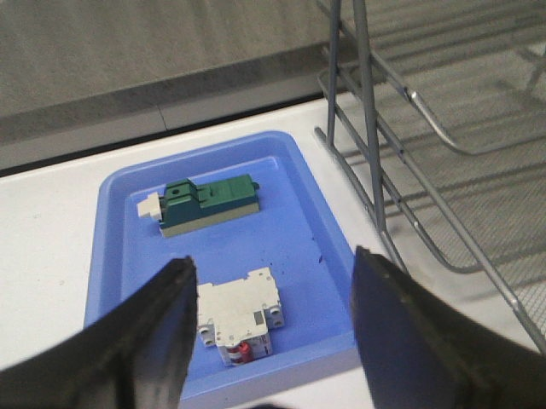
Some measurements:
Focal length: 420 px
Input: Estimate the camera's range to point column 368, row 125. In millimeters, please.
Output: 387
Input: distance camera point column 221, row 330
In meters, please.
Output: 0.356
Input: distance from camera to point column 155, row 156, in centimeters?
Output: 63.1
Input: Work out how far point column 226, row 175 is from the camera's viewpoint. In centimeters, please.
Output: 56.7
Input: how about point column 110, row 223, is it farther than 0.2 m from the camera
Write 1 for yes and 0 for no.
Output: 1
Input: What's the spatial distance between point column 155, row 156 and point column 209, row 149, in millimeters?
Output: 110
